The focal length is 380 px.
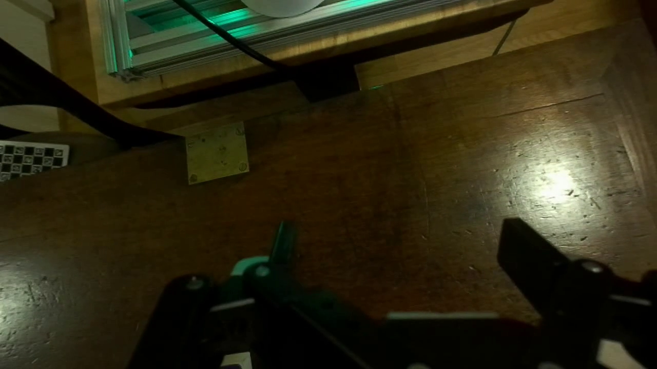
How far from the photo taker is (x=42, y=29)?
1.55 meters

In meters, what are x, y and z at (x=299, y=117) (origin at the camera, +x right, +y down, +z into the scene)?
(-0.037, -0.082, 0.441)

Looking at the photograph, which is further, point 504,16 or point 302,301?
point 504,16

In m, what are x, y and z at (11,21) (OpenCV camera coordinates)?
(-1.211, -0.628, 1.428)

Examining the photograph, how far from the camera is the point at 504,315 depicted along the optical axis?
362 mm

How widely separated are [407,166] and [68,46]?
1.74 metres

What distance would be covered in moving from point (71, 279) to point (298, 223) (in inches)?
11.69

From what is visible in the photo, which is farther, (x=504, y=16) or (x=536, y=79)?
(x=504, y=16)

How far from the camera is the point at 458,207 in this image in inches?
15.22

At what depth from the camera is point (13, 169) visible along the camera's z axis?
93.1 cm

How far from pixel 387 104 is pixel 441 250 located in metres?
0.17

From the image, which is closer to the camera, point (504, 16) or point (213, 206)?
point (213, 206)

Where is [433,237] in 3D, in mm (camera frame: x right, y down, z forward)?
(105, 52, 388)

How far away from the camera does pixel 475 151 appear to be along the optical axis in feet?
1.29

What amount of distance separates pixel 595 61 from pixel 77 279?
63.3 centimetres

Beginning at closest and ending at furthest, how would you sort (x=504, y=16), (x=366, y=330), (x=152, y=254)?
(x=366, y=330) → (x=152, y=254) → (x=504, y=16)

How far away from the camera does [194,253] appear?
0.44 m

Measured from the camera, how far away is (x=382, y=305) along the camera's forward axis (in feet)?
1.27

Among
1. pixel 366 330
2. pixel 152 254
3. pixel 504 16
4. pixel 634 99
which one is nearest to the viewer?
pixel 366 330

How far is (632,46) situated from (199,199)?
19.19 inches

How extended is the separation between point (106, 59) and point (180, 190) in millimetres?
265

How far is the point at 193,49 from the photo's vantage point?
0.54 m

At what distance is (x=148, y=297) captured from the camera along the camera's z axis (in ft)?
1.45
